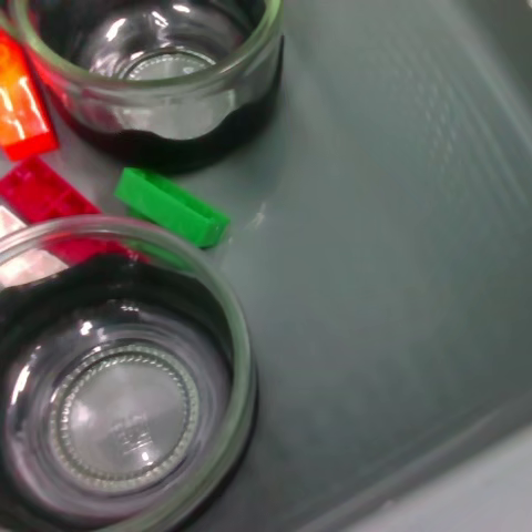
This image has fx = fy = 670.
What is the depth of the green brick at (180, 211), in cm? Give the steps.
Physical size ≈ 3.5 cm
Edge pixels: (118, 180), (224, 234)
Size in the image = sqrt((224 - 118)^2 + (234 - 180)^2) = 119 px
Distance = focal length * physical size / size in the image = 670 * 3.5 / 119 = 19.7 cm
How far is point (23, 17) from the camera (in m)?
0.184
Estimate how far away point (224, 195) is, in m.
0.220
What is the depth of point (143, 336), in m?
0.191
